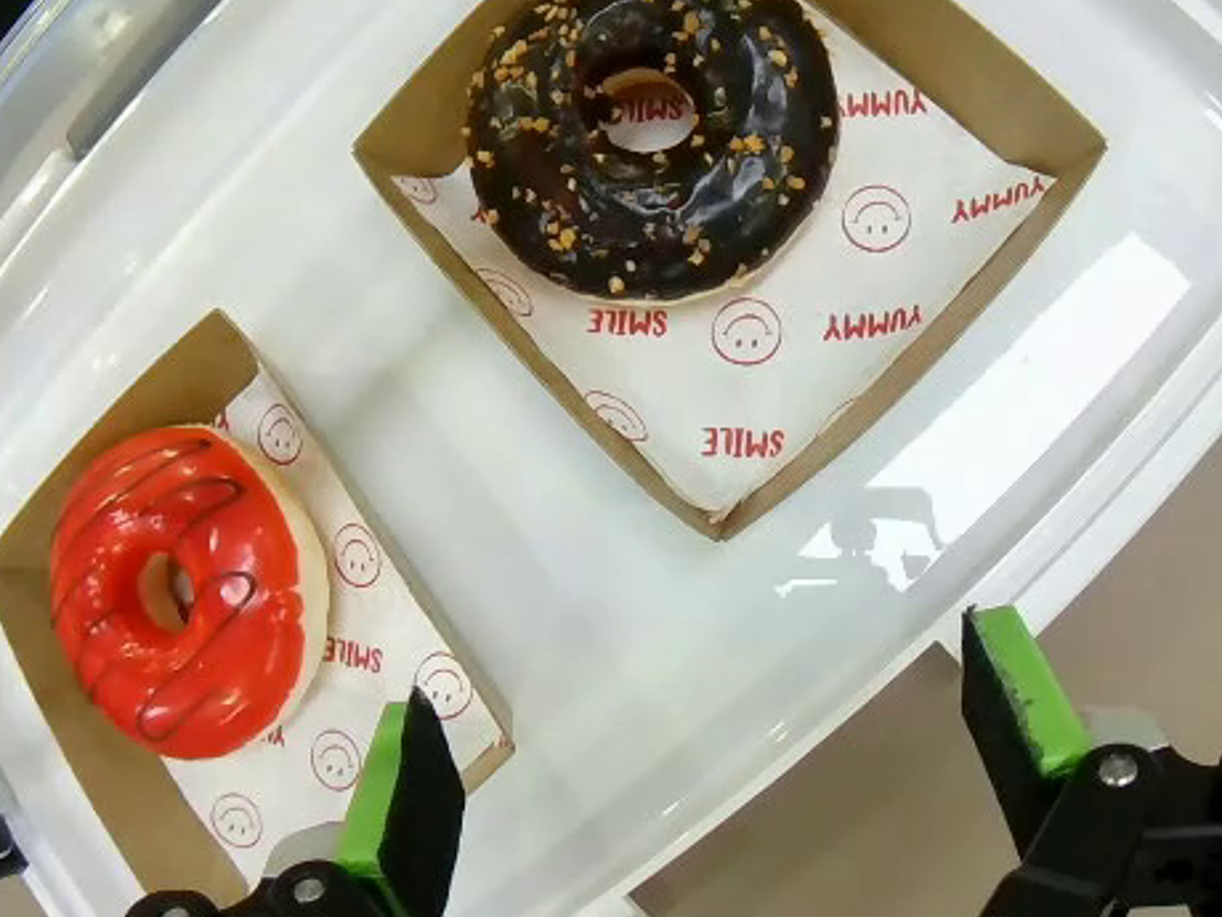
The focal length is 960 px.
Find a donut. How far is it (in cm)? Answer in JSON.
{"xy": [612, 221], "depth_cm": 22.4}
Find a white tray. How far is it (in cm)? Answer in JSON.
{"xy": [670, 668], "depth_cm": 23.4}
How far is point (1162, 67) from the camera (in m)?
0.217
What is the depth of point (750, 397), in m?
0.236
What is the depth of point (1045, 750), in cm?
9.1
